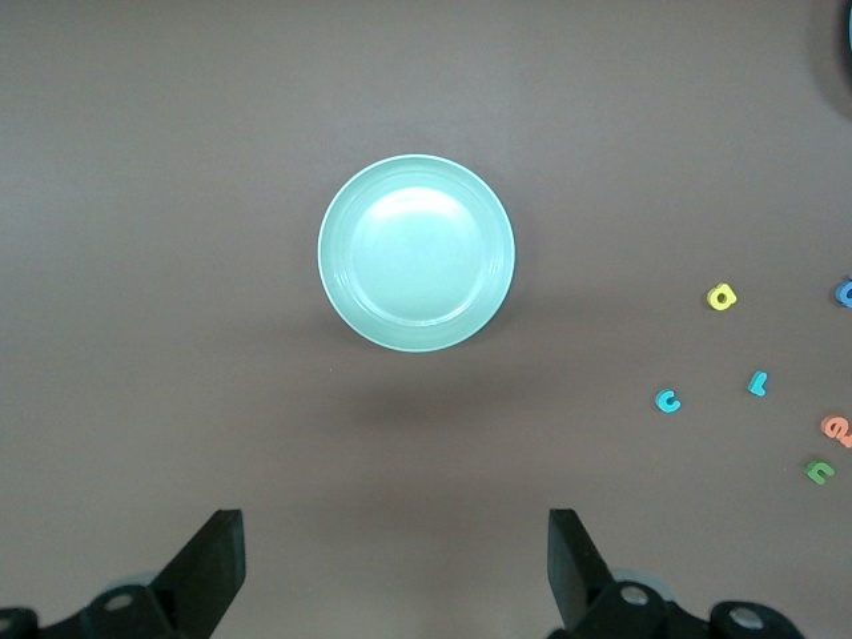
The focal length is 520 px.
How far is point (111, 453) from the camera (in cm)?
59.3
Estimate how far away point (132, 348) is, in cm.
56.6
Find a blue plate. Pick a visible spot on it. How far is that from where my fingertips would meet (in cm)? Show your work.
Where the fingertips would meet: at (397, 520), depth ≈ 16.4 cm
Blue plate: at (416, 249), depth ≈ 53.4 cm
Ahead = object depth − fingertip depth = 53.4 − 16.4 = 37.0 cm
Right of the fingertips ≈ -0.4 cm
Down from the fingertips ≈ -14.0 cm
Distance = √(ahead² + right² + down²) = √(37.0² + (-0.4)² + (-14.0)²) = 39.6 cm
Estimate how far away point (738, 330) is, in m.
0.557
